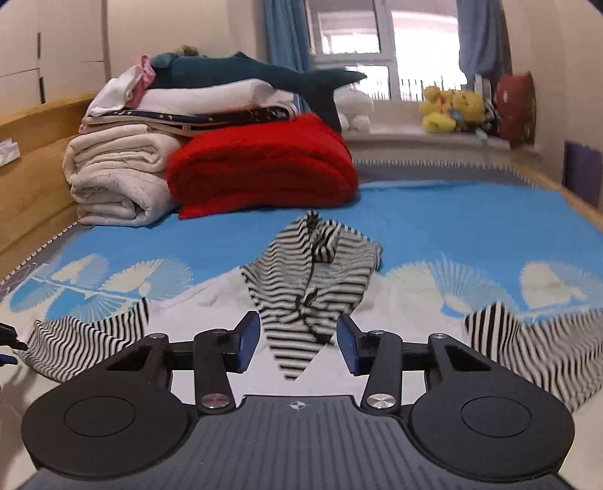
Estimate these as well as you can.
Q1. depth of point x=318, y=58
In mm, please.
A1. 1666 mm.

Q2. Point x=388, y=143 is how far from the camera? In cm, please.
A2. Approximately 113.4 cm.

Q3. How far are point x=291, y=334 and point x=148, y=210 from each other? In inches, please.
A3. Roughly 27.5 in in a straight line.

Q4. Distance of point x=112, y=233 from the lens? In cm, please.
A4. Point x=112, y=233 sits about 86.2 cm away.

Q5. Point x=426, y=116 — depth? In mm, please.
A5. The depth is 1134 mm.

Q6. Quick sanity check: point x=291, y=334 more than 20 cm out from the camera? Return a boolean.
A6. True

